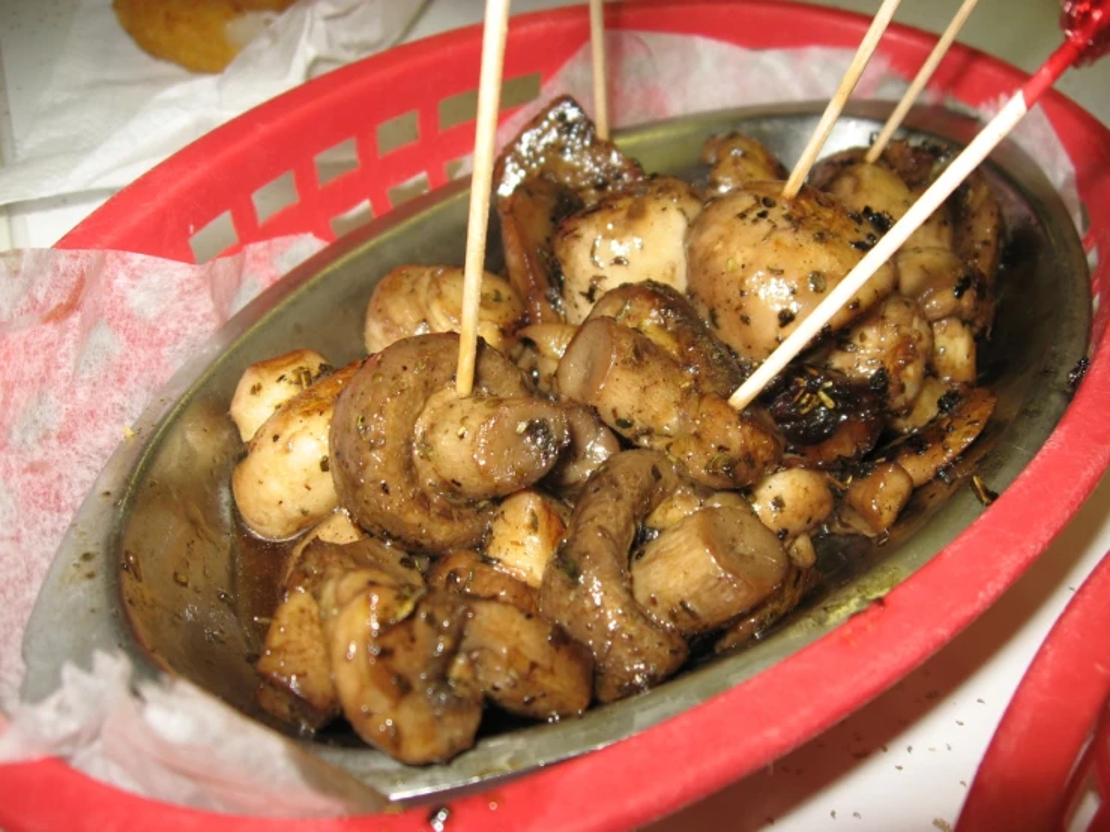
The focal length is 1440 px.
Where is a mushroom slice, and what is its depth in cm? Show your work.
Position in the image: (606, 577)
Edges: (612, 700), (615, 457)
Size in pixels = √((615 - 612)² + (700 - 457)²) = 243 px
True size ≈ 3.9 cm
Depth = focal length · true size / size in pixels = 1440 · 3.9 / 243 = 23.1 cm
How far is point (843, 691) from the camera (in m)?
0.214
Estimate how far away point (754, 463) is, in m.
0.247
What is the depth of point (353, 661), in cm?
21.2
